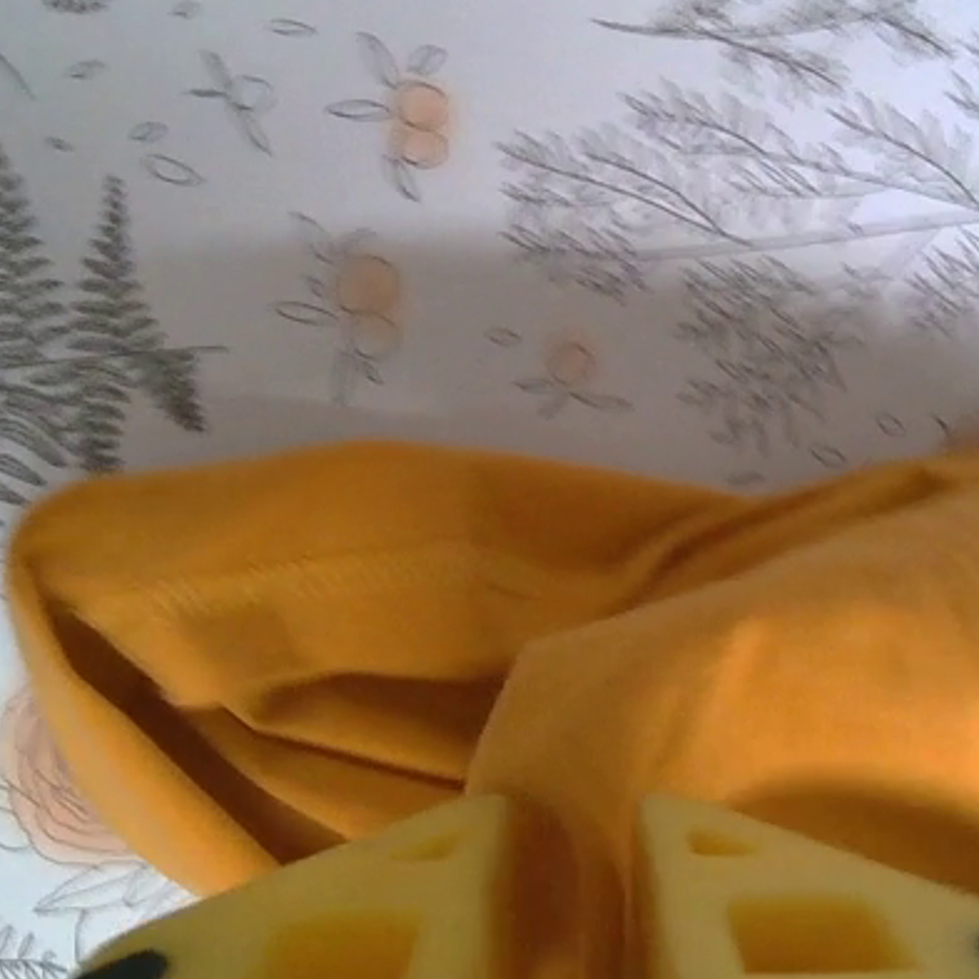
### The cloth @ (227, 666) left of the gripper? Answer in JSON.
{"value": true}

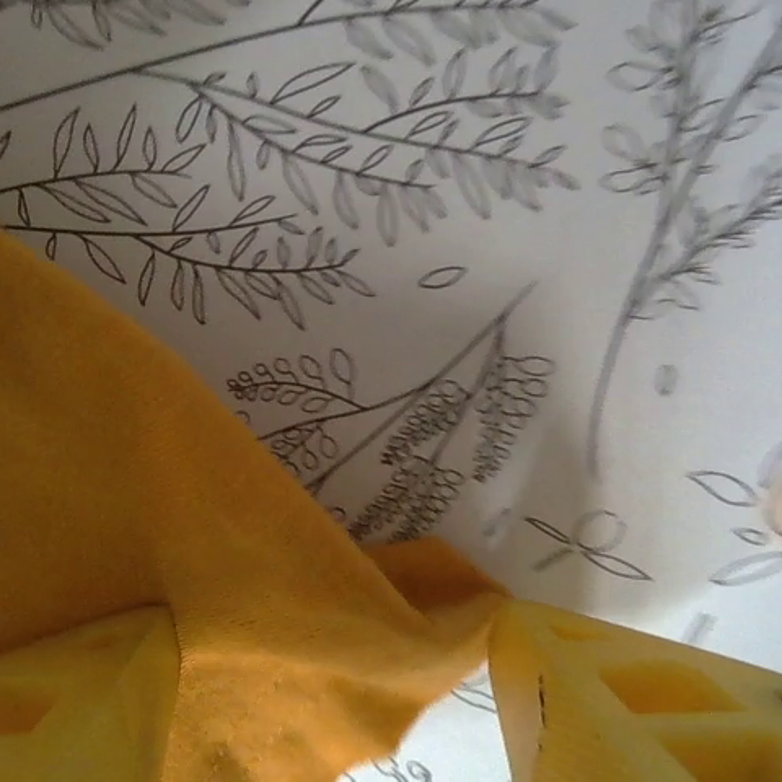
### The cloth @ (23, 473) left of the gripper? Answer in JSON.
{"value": true}

